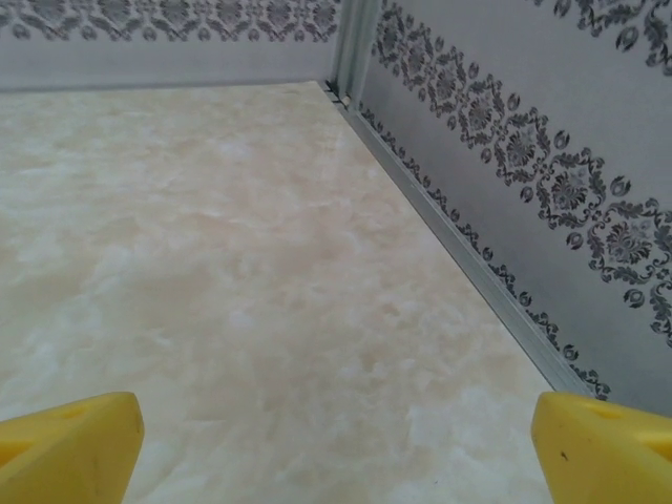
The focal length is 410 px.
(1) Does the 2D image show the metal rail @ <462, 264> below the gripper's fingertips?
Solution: no
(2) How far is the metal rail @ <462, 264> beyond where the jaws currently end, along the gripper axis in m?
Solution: 0.255
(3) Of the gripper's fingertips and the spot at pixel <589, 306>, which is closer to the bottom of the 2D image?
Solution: the gripper's fingertips
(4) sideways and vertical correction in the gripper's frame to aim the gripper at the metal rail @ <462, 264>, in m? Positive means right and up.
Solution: [0.111, -0.091]
